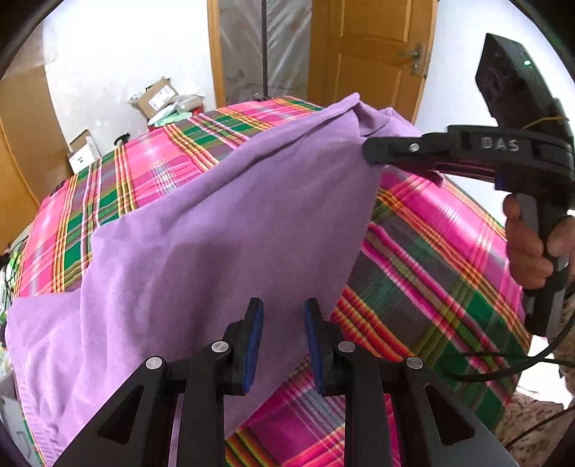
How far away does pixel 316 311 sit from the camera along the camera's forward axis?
0.108 m

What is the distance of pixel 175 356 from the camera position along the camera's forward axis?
11.8 cm

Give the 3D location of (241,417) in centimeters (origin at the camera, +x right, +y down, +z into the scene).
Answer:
(-2.8, 10.6, 10.5)

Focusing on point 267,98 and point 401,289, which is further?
point 267,98

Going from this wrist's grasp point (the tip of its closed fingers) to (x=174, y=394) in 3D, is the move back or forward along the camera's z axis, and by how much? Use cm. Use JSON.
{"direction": "back", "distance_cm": 6.6}

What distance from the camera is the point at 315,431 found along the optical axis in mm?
111

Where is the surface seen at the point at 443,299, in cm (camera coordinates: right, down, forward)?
(14.8, 5.0, 16.8)

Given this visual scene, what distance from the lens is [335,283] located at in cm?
14.9

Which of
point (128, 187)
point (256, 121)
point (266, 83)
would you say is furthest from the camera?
point (266, 83)

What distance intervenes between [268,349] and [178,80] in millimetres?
1348

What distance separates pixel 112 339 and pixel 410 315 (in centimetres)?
22.9

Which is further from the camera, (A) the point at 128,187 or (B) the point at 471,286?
(A) the point at 128,187

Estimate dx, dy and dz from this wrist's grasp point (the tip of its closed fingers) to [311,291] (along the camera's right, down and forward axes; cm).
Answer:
(1.7, -0.5, 1.6)

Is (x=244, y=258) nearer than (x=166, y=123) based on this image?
Yes

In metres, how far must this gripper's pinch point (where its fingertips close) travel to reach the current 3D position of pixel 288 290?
0.017

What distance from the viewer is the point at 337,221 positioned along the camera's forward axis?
6.25 inches

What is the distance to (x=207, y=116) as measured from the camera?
1.430 ft

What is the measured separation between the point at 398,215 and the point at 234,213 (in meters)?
0.180

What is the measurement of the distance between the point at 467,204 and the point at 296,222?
29.4 cm

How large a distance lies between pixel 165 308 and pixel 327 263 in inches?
4.55

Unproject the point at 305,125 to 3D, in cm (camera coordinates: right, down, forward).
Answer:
(1.8, -12.1, 19.6)

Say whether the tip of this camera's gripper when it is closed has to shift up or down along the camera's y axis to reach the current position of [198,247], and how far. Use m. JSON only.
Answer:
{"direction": "up", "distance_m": 0.035}

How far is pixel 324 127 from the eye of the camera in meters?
0.208

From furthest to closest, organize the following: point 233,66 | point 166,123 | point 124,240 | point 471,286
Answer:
1. point 233,66
2. point 166,123
3. point 471,286
4. point 124,240

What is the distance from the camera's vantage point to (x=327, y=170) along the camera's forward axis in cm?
17.1

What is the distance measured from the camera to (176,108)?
815mm

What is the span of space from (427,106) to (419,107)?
5.9 centimetres
